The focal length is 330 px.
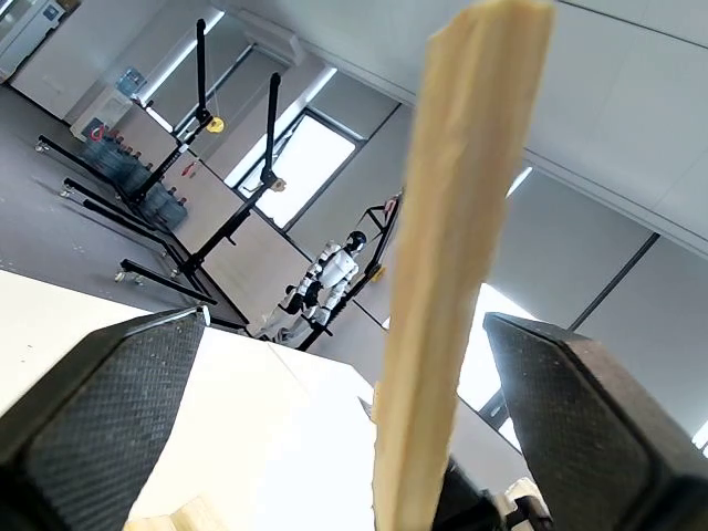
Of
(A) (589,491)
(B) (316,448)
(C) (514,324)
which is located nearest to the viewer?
(A) (589,491)

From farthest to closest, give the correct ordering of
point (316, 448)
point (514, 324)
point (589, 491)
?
point (316, 448)
point (514, 324)
point (589, 491)

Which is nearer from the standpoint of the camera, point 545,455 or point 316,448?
point 545,455

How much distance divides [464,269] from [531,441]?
41 mm

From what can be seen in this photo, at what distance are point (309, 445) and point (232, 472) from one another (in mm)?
213

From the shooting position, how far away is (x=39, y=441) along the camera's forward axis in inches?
1.77

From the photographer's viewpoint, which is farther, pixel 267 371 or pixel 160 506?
pixel 267 371

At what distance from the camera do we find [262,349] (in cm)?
79.7

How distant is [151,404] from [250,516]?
364 millimetres

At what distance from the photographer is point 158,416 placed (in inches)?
2.97

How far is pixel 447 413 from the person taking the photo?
8.3 centimetres

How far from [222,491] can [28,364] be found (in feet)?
0.726

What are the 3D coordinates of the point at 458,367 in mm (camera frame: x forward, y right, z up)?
(79, 25, -18)

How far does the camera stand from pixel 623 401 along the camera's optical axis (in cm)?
5.5

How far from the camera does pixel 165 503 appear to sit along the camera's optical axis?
0.293 metres

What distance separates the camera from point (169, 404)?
8.0cm

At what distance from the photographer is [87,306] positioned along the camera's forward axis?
0.437m

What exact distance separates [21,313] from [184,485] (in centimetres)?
24.5

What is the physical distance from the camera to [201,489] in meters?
0.338

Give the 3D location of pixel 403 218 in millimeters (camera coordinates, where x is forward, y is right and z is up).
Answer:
(87, 13, 19)

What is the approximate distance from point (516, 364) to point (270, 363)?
731mm

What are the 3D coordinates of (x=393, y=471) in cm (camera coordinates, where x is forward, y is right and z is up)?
(9.2, 1.1, -5.0)

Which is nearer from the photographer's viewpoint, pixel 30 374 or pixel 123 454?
pixel 123 454
